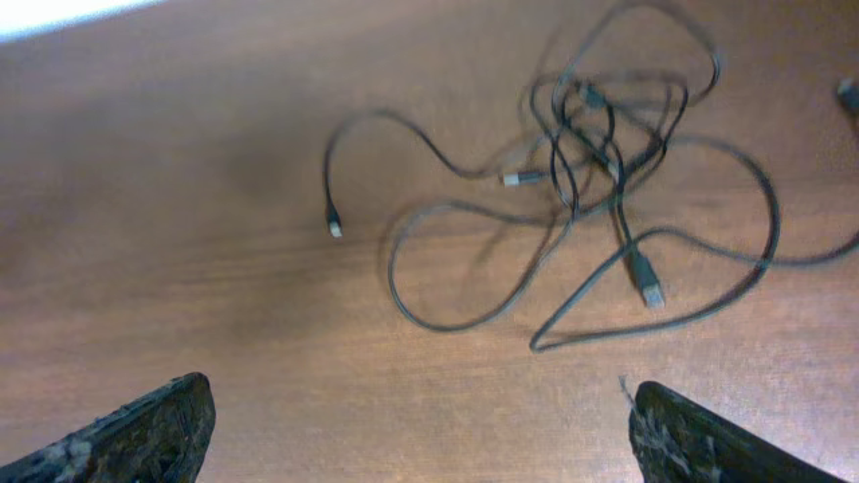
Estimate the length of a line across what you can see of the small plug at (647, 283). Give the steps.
Actual span ≈ 4.3 cm
Opposite edges: (632, 252), (659, 306)
Apparent span = √((659 − 632)² + (306 − 252)²) = 60 px
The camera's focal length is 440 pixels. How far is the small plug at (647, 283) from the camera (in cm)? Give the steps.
Depth = focal length × actual span / apparent span = 440 × 4.3 / 60 = 31.5 cm
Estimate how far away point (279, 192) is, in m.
0.423
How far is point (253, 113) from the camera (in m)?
0.468
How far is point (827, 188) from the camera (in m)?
0.325
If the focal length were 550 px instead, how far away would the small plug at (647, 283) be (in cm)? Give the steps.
Depth = focal length × actual span / apparent span = 550 × 4.3 / 60 = 39.4 cm
